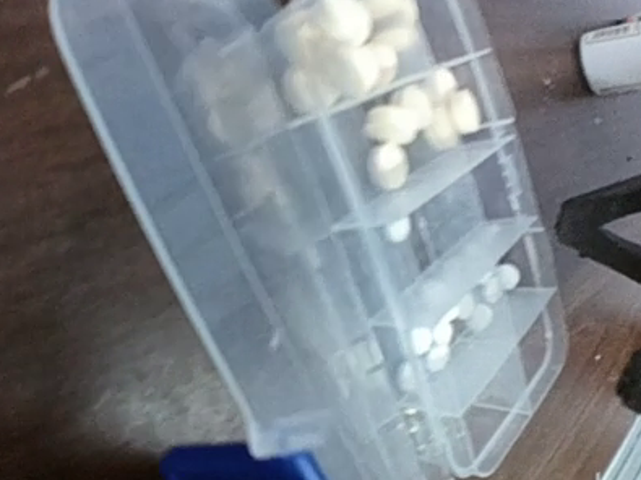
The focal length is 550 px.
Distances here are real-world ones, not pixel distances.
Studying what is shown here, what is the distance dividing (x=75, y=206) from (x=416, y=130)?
8.2 centimetres

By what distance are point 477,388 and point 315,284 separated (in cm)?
5.7

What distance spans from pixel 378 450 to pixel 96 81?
0.099 metres

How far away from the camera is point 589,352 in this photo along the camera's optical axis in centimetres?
22.9

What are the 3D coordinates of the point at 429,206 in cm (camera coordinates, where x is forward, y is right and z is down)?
(13.9, 2.8, -0.9)

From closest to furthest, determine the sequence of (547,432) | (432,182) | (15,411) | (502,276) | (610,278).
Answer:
(15,411) < (432,182) < (502,276) < (547,432) < (610,278)

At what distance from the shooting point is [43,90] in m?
0.082

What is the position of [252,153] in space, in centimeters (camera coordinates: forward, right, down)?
(10.5, -1.3, -1.7)

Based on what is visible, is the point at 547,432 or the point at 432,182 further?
the point at 547,432

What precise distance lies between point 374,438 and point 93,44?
10.2 centimetres

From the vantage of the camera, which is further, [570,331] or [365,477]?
[570,331]

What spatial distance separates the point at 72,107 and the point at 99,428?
0.184 ft

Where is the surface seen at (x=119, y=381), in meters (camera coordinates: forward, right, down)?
(0.089, -0.035, 0.025)

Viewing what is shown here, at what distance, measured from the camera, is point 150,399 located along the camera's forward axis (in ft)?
0.303

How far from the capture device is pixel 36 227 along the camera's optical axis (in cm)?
8.1

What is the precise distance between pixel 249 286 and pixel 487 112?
0.088 m

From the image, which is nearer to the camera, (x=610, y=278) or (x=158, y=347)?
(x=158, y=347)

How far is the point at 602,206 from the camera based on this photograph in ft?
0.552

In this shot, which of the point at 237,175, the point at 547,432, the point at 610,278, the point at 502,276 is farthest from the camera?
the point at 610,278

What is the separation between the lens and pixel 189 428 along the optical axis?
97mm

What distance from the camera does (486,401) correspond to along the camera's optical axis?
143 mm

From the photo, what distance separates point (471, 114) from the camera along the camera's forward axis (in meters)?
0.145

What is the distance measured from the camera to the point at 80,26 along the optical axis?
8.4 cm
